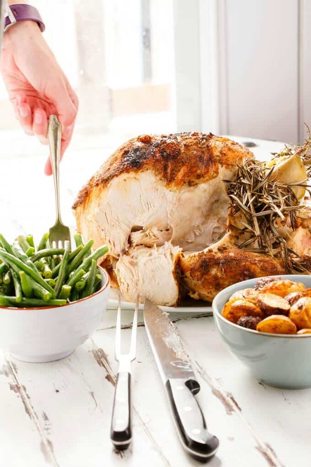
Question: Compute the depth of the silver fork at <122, 387> in camera coordinates. In centimetres, please. Tell me briefly.
Answer: The depth of the silver fork at <122, 387> is 85.9 centimeters.

Question: Give the 3D distance separating the cooked green bean at <62, 271> and the silver fork at <122, 387>. In centimetres, please. Use a full sentence.
Answer: The distance separating the cooked green bean at <62, 271> and the silver fork at <122, 387> is roughly 18.1 centimeters.

Question: is the carved turkey breast at <168, 218> further away than 80 centimeters from cam
Yes or no?
Answer: Yes

Question: Need depth of the cooked green bean at <62, 271> from the camera. In centimetres, please. Use a full sentence.
Answer: The distance from the camera to the cooked green bean at <62, 271> is 97.7 centimeters.

Question: How far is the white serving platter at <182, 308> from me, looking through this camera (centimetres)? Use a full sentence.
Answer: Along the camera's viewing axis, the white serving platter at <182, 308> is 104.3 centimeters out.

Question: Depth reading at the carving knife at <178, 383> (centimetres)? Use a full sentence.
Answer: From the viewpoint of this photo, the carving knife at <178, 383> is 86.5 centimeters away.

Question: As seen in the photo, which lies farther from the camera: pixel <294, 300> or pixel <89, 192>? Use a full sentence.
Answer: Comparing pixel <294, 300> with pixel <89, 192>, the object at greater depth is pixel <89, 192>.

Question: Camera-to-pixel <67, 284> range (centimetres)? Use a full sentence.
Answer: From where the picture was taken, pixel <67, 284> is about 96.6 centimeters away.

